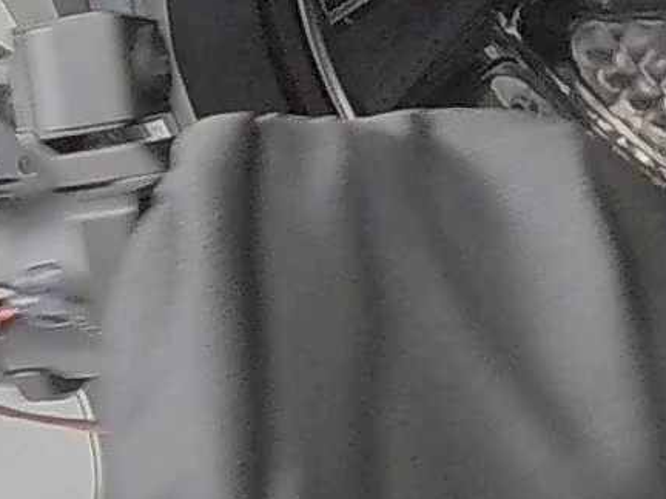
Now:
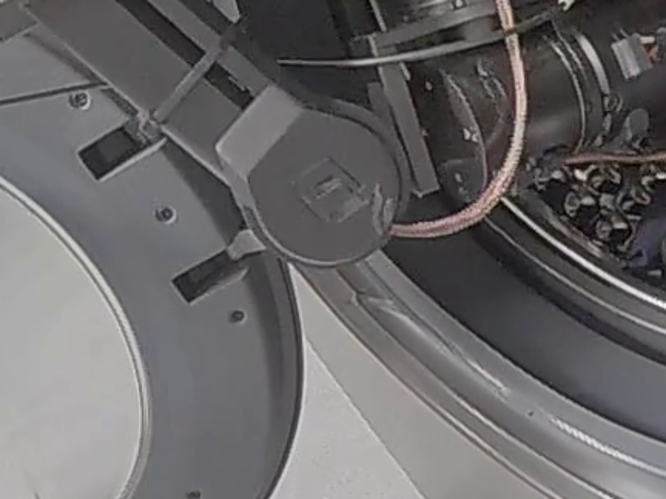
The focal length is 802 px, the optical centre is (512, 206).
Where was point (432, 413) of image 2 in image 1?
hidden
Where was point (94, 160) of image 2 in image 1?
hidden
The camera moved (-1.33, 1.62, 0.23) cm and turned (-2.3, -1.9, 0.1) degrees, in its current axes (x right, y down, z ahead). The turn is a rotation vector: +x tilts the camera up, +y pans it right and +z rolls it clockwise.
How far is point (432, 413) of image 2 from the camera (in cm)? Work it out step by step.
Same point in image 1: hidden, so can't triangulate
Estimated depth ≈ 44.6 cm
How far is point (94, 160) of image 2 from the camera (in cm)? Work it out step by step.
Same point in image 1: hidden, so can't triangulate
Estimated depth ≈ 34.4 cm
